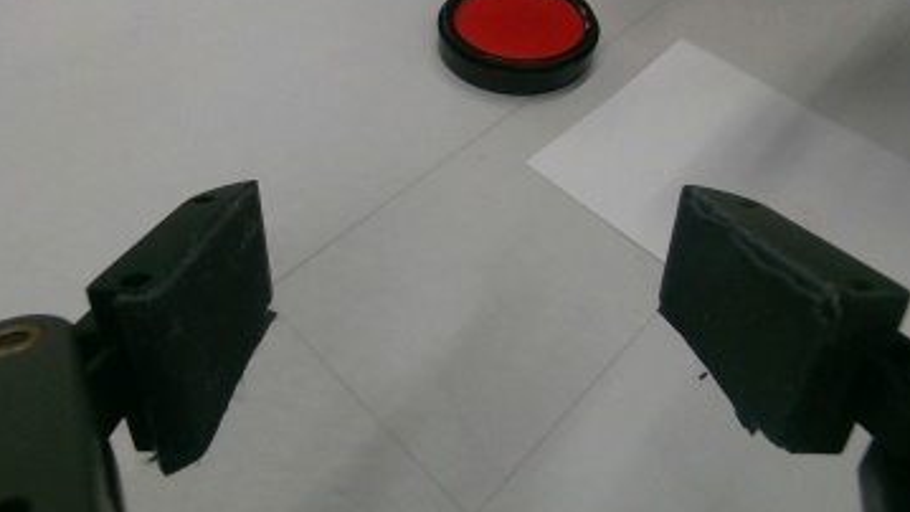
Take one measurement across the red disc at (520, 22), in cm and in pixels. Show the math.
True size ≈ 5.6 cm
Edges: (455, 22), (584, 22)
Size in the image = 584 - 455 = 129 px
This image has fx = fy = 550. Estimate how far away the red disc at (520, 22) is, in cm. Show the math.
Distance from the camera = focal length · true size / size in the image = 550 · 5.6 / 129 = 23.9 cm
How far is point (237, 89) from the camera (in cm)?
22.8
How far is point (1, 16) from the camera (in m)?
0.254
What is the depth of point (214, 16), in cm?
25.6
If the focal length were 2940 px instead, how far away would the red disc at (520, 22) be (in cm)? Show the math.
Distance from the camera = focal length · true size / size in the image = 2940 · 5.6 / 129 = 127.6 cm
